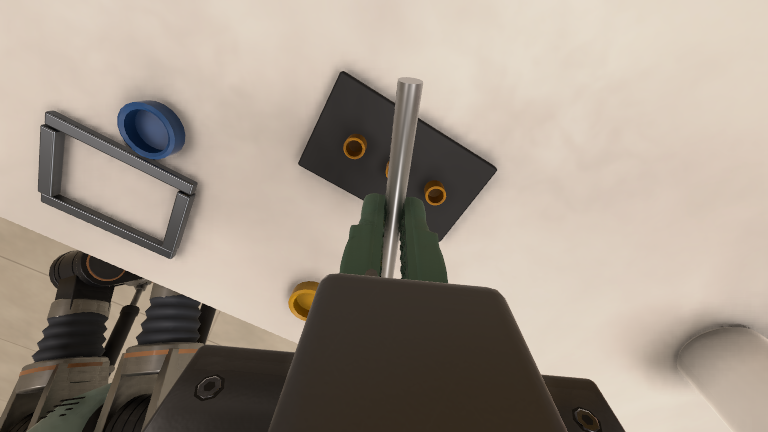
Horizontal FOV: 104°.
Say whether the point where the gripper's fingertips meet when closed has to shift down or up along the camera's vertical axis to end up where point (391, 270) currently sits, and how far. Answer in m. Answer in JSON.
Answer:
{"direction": "down", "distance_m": 0.036}

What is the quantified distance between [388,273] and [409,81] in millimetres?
105

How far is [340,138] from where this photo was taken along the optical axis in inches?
9.13

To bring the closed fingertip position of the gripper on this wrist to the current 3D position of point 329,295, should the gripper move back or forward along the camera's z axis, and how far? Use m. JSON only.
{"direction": "back", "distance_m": 0.123}

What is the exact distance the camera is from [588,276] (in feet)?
0.948

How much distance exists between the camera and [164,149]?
24.0 cm

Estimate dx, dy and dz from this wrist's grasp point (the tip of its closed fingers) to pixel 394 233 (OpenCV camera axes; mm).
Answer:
(1, 13, -11)

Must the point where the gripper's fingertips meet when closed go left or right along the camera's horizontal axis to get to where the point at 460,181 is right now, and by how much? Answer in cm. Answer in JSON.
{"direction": "right", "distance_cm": 5.7}

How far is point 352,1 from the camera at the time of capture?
7.90 inches

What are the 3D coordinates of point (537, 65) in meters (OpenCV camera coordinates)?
(0.108, -0.106, 0.212)

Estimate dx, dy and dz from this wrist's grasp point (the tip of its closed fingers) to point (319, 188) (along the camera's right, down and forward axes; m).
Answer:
(-0.061, -0.020, 0.094)

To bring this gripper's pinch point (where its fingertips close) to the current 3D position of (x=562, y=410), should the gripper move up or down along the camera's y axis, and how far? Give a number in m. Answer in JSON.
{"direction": "down", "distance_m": 0.040}

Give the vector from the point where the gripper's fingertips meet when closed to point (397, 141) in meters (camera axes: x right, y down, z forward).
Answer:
(0.001, -0.028, -0.041)

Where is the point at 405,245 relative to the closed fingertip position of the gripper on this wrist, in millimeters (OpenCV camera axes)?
(4, 16, -44)

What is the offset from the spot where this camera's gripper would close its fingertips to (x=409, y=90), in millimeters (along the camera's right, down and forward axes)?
(5, -44, -55)

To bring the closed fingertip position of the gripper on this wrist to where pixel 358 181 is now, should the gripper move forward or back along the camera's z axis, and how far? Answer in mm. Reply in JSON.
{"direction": "forward", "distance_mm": 78}

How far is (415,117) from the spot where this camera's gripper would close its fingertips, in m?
0.060

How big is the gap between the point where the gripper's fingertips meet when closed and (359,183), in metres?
0.086
